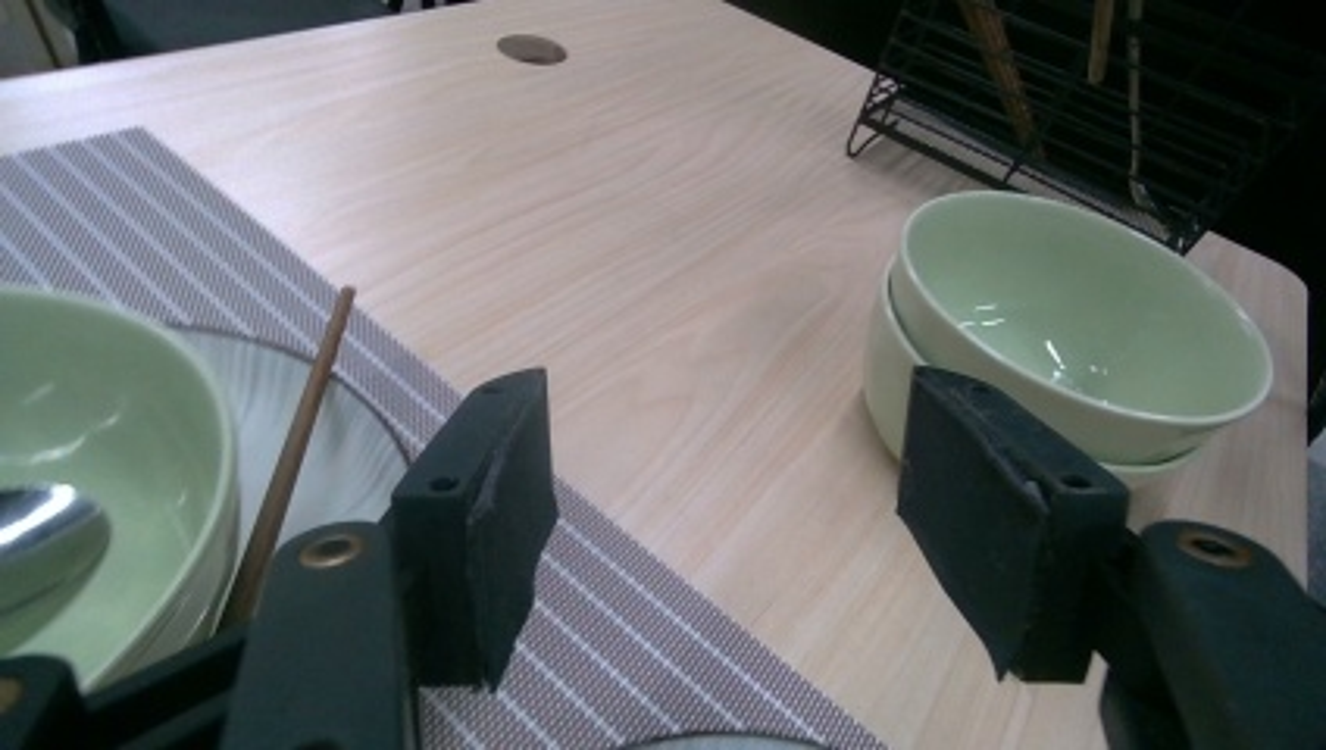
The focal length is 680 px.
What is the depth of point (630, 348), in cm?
29.2
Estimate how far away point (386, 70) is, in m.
0.419
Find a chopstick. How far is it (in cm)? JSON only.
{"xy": [273, 510], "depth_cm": 17.1}
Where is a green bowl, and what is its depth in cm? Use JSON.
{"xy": [117, 429], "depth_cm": 17.6}
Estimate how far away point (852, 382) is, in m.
0.305
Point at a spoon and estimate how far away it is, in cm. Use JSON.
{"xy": [51, 520], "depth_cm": 17.1}
